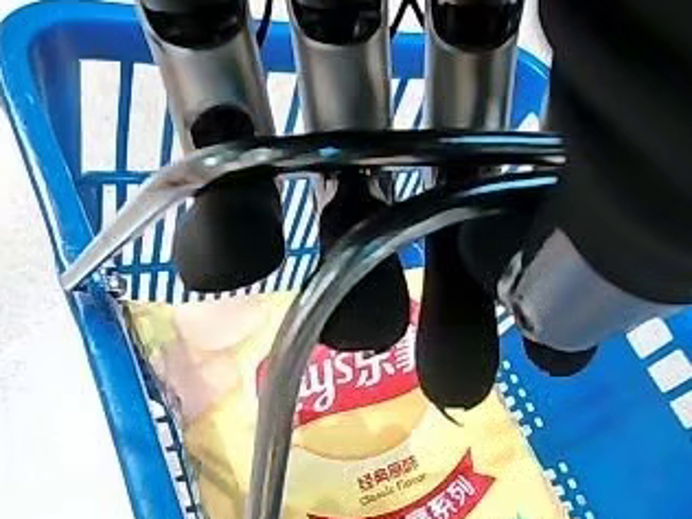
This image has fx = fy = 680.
Input: How much extra distance from the camera does pixel (340, 136) have compared with pixel (612, 239)? No need to be exact.
Output: 50 mm
Input: How far into the scene is pixel (397, 237), counting from the camera? No need to be exact.
Output: 122 mm
Input: Distance of pixel (631, 193) from the lens? No need to be exact.
Output: 72 mm
Input: From pixel (644, 125), how far is pixel (511, 209)? No need to be exact.
Output: 53 mm
